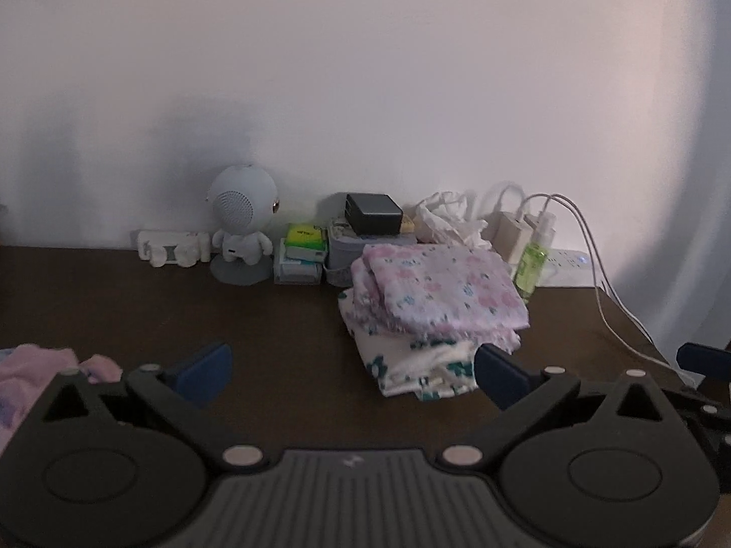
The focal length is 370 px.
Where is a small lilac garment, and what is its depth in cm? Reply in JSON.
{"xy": [424, 290], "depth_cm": 31.4}
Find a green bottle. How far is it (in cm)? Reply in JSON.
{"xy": [534, 258], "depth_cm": 44.2}
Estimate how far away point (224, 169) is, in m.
0.44
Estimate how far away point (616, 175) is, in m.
0.50
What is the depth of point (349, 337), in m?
0.38
